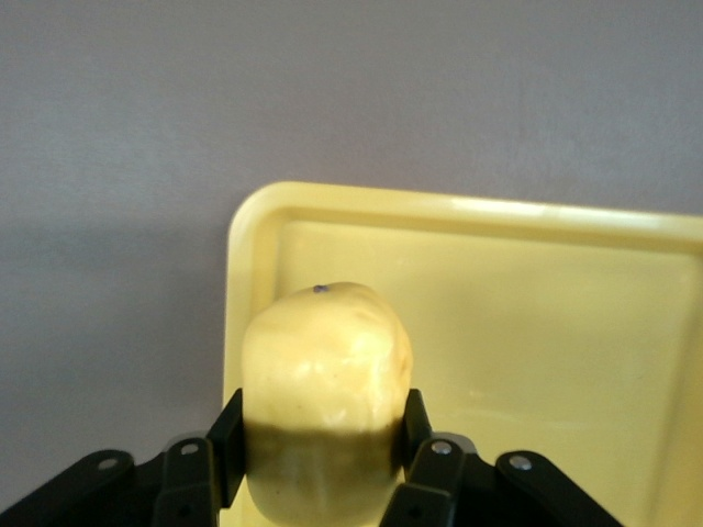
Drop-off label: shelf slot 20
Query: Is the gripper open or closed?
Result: The gripper is partly open, with its fingers closed around an object.
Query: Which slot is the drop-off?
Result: Shelf slot 20
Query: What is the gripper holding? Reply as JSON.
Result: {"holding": "yellow potato-like object"}
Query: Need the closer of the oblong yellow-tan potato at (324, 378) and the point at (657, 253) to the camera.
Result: oblong yellow-tan potato at (324, 378)
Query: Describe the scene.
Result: A smooth, yellow, potato-like object sits between two black gripper fingers. Behind it is a yellow tray with rounded corners and a raised rim. The tray rests on a plain grey surface.
